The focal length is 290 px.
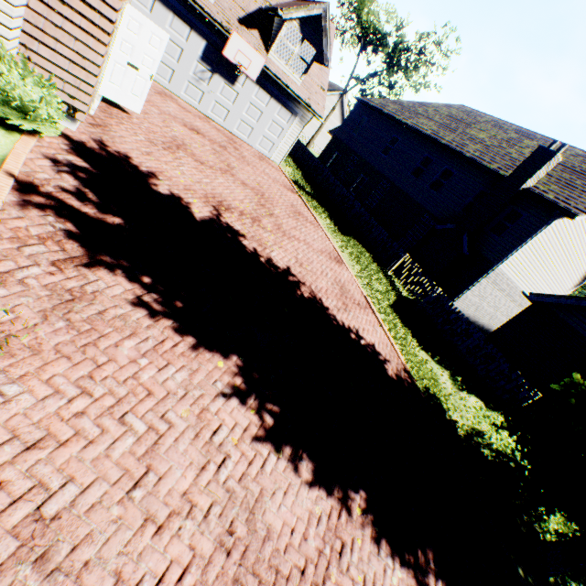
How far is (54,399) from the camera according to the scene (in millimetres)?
3174

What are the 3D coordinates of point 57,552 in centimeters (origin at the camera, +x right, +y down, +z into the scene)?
(-205, 225, 254)

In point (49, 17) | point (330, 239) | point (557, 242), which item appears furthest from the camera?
point (557, 242)

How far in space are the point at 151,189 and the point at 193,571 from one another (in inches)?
267

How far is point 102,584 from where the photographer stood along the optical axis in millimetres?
2598

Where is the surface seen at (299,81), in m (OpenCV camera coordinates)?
(0.36, -11.09, 15.33)

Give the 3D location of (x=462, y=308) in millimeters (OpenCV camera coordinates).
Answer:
(9592, 853, 16547)

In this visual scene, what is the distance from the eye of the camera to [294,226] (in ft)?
37.6

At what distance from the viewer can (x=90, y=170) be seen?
19.0 feet

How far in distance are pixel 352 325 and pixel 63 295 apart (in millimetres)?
7032

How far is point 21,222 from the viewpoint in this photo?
4.19 m

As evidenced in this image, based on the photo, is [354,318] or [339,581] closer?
[339,581]

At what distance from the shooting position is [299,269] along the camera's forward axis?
29.8 ft

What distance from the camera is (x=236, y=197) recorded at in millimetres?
9727

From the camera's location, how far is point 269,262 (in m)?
8.12

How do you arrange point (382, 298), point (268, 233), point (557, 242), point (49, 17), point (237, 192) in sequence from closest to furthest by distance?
point (49, 17) < point (268, 233) < point (237, 192) < point (382, 298) < point (557, 242)

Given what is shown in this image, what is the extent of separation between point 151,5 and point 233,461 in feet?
54.5

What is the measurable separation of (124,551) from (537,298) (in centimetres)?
1584

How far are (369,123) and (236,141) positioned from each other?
47.5 ft

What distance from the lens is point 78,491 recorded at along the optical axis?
113 inches

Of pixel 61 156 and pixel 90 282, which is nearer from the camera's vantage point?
pixel 90 282

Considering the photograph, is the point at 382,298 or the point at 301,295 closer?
the point at 301,295

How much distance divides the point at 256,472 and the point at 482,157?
20.1 meters
